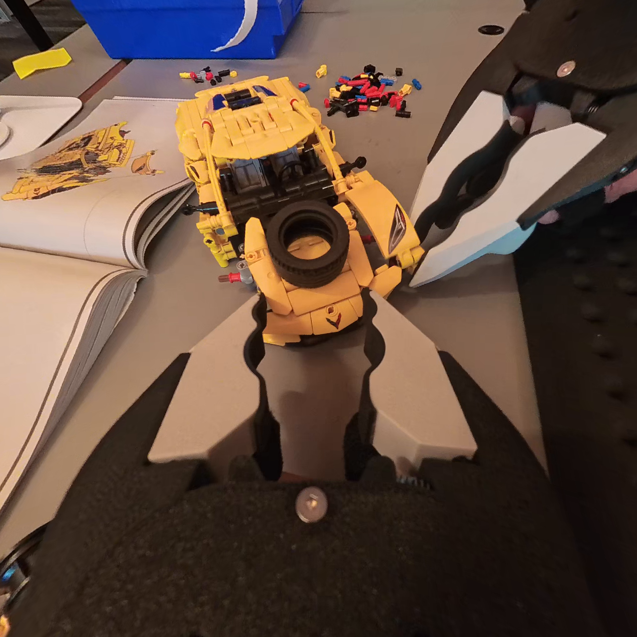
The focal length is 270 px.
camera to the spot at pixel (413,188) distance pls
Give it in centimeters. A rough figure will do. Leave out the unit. 24
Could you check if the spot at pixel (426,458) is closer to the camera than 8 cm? yes
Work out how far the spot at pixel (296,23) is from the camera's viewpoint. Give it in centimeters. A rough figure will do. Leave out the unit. 43
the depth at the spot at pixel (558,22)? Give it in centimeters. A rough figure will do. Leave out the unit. 12
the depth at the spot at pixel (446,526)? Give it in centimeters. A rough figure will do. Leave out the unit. 5
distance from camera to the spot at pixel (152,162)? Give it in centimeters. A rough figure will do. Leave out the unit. 27
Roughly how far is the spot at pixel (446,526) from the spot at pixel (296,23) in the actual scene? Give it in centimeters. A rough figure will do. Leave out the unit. 65
